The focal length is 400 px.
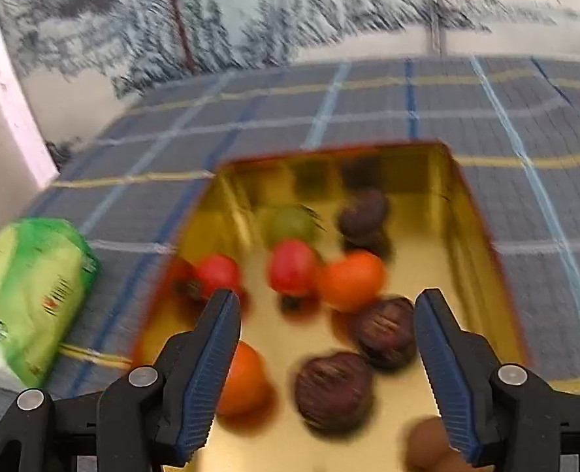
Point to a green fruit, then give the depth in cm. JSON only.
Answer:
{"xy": [291, 225], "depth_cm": 26.4}

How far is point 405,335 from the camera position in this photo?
195 mm

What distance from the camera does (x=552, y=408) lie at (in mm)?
64

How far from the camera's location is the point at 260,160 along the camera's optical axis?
0.997ft

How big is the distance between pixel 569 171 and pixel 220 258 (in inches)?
11.84

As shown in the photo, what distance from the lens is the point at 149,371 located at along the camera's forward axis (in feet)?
0.268

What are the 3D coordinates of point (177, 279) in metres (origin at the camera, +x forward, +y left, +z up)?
(0.233, 0.067, -0.026)

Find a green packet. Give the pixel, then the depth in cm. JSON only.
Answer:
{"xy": [17, 306], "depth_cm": 22.8}

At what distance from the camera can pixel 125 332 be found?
0.848 ft

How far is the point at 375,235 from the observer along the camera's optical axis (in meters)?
0.266

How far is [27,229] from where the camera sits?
0.275m

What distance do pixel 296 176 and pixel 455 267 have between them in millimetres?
138

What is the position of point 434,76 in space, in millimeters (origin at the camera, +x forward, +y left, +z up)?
(506, -200, 221)

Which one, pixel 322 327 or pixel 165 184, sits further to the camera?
pixel 165 184

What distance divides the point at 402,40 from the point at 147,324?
2.321ft

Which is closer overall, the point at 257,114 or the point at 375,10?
the point at 257,114

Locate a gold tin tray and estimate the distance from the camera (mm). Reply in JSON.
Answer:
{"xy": [487, 274], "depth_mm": 195}

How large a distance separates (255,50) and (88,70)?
1.303ft

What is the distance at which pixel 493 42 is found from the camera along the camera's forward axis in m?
0.643

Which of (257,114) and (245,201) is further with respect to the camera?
(257,114)
